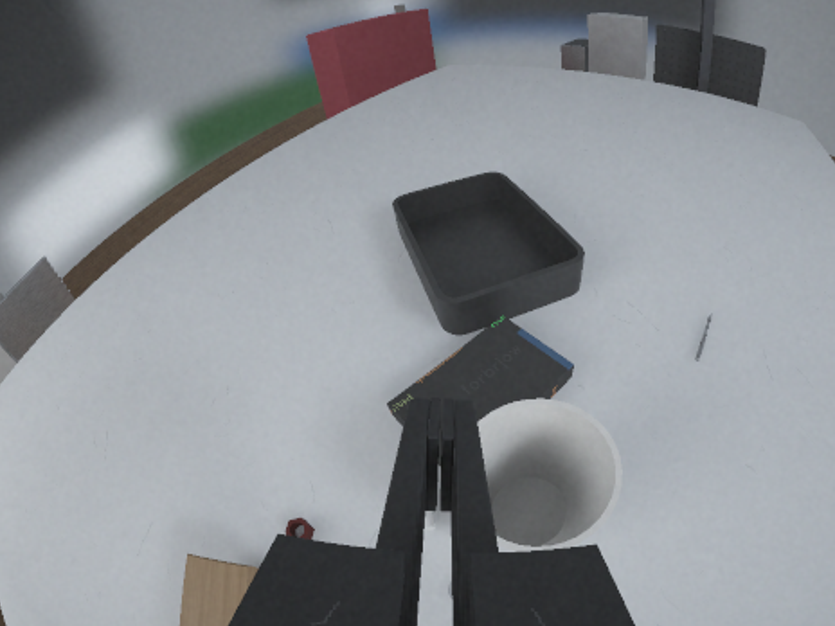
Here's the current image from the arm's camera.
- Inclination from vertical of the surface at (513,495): 89 deg
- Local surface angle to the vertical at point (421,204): 0 deg
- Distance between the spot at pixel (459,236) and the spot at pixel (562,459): 10.7 inches
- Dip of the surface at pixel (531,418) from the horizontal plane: 82 deg
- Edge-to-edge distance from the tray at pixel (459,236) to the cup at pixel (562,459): 4.8 inches
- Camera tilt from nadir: 45 deg
